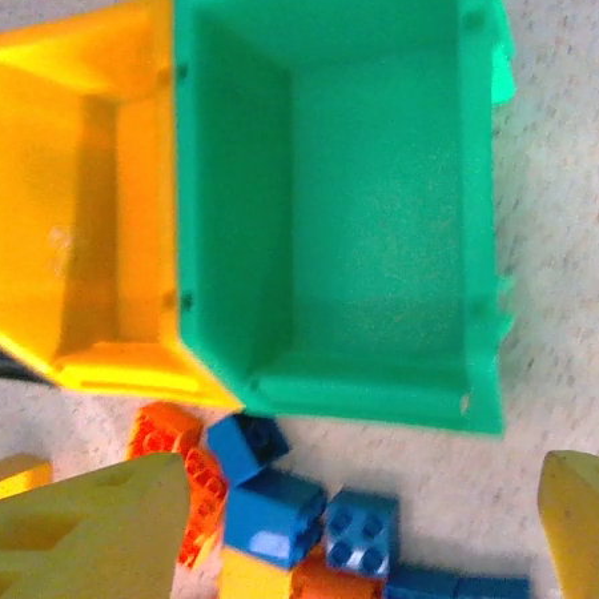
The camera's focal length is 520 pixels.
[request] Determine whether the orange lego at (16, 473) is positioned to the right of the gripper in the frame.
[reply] No
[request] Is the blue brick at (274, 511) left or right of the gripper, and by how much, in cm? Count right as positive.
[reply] -4.0
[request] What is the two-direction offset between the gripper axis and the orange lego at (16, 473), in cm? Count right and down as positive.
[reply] (-21.9, 18.2)
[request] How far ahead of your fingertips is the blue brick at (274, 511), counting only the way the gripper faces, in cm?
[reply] 10.6
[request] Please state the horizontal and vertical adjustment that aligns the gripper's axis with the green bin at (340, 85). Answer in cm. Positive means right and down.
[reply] (-1.0, -4.7)
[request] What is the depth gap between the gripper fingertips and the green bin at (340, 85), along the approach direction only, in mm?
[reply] 205
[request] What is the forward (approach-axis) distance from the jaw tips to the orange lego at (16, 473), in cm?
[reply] 17.4
